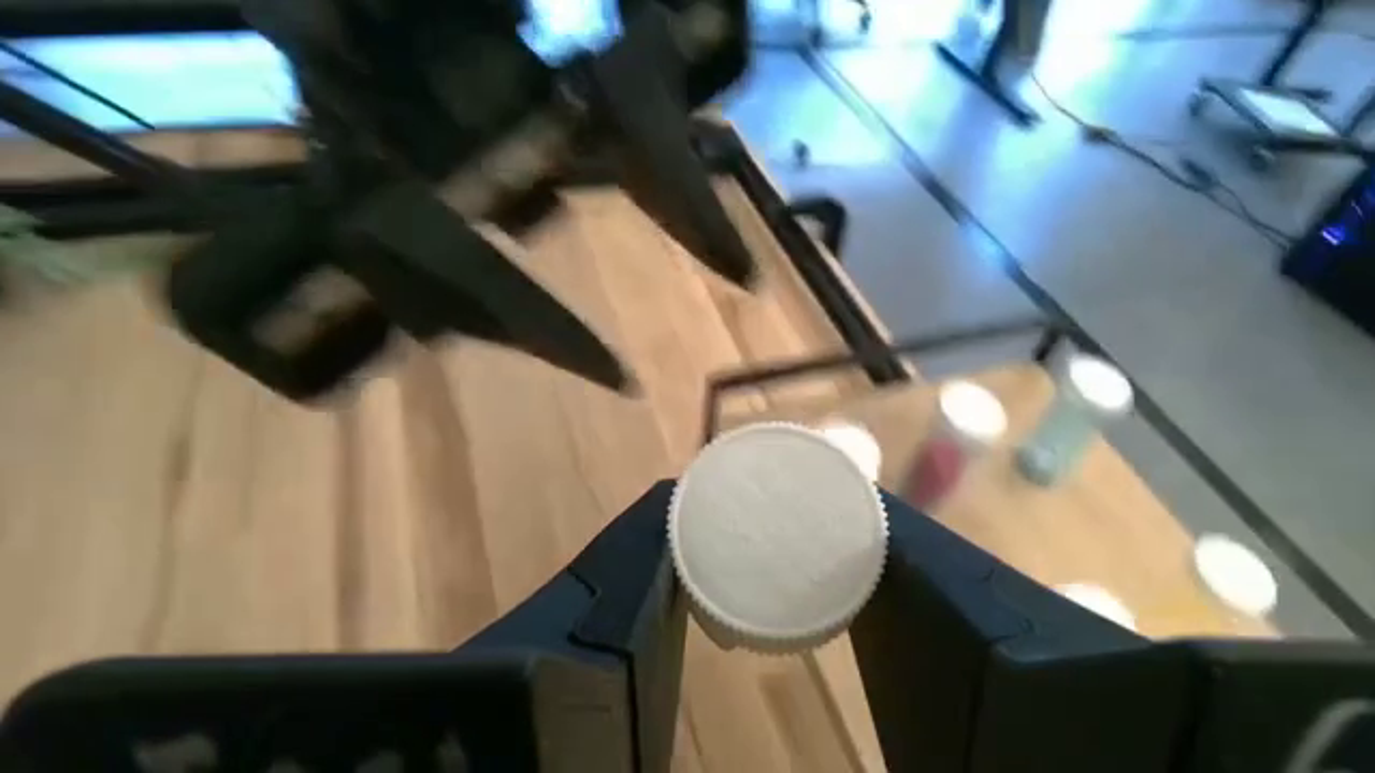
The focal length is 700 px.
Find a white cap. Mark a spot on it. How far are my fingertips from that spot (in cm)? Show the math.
Where the fingertips would meet: pixel (770, 506), depth: about 10.9 cm
White cap: pixel (776, 512), depth: about 8.3 cm
Ahead = object depth - fingertip depth = 8.3 - 10.9 = -2.6 cm
Right of the fingertips: about -0.2 cm
Down from the fingertips: about -0.4 cm
Total distance = sqrt(ahead^2 + right^2 + down^2) = sqrt((-2.6)^2 + (-0.2)^2 + (-0.4)^2) = 2.6 cm
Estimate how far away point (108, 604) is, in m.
0.391
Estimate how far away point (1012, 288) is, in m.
2.105
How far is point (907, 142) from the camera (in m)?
2.668
